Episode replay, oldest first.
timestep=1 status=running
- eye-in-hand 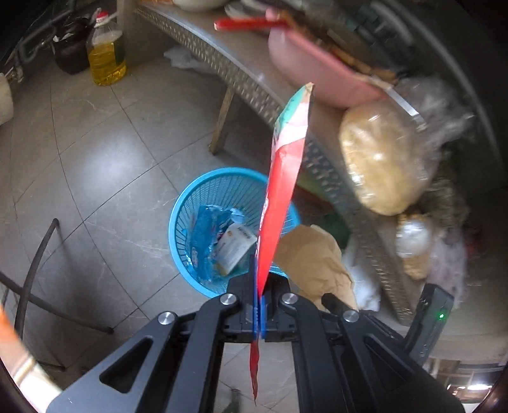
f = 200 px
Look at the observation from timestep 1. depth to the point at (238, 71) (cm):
27
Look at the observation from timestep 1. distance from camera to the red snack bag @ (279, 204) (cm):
7
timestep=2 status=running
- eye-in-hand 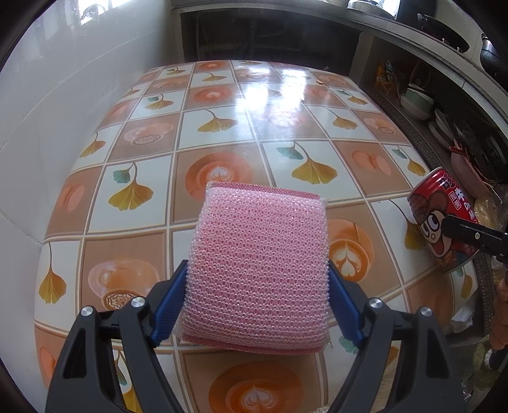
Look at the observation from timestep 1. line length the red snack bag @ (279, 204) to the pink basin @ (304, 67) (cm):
27
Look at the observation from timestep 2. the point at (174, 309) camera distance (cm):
8
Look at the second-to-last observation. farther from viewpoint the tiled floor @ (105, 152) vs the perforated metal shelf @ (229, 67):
tiled floor
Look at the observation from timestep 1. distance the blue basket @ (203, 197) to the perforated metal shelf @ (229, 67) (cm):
26
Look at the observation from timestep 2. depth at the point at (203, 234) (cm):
11
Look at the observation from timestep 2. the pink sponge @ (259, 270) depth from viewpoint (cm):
10
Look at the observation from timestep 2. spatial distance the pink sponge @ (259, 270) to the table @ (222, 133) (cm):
19
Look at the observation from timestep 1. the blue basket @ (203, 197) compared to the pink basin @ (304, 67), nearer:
pink basin
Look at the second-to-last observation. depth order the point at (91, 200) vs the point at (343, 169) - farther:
point at (91, 200)
